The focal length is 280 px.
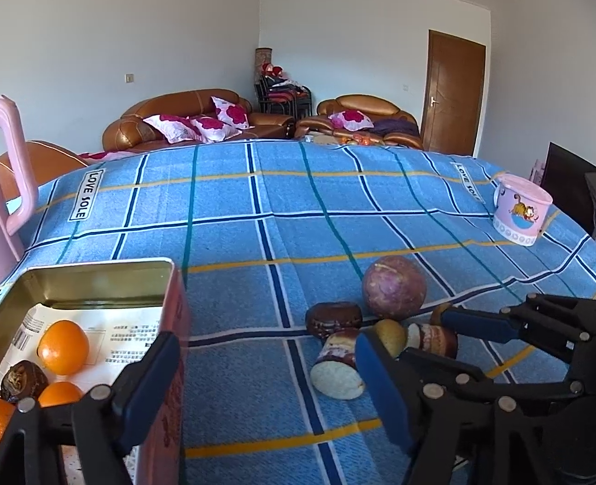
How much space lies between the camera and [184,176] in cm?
34.2

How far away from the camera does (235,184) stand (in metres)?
0.345

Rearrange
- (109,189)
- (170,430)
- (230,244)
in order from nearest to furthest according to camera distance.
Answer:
1. (170,430)
2. (230,244)
3. (109,189)

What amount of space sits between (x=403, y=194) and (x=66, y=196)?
1.604ft

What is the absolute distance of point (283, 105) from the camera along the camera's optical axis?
3553mm

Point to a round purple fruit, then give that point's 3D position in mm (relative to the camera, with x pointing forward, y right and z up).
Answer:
(394, 286), at (183, 66, -29)

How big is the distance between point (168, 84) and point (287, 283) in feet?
10.124

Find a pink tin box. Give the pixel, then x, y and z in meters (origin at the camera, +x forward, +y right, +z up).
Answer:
(172, 305), at (0.147, -0.072, -0.036)

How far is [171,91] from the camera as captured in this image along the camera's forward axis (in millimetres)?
2490

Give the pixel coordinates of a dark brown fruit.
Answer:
[24, 379]

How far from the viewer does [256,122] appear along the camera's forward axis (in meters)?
3.085

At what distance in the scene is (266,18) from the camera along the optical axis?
342.5 centimetres

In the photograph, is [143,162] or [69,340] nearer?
[69,340]

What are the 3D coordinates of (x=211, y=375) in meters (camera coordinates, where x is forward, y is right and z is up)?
(0.154, -0.052, -0.082)

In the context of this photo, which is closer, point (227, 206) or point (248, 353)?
point (248, 353)

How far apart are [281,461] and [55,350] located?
151 mm

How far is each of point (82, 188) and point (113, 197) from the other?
0.208 ft

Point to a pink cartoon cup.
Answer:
(522, 209)

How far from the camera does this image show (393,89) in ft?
11.394

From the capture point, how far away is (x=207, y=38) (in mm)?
2674

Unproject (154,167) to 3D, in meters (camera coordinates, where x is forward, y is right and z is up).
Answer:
(0.345, -0.196, 0.108)
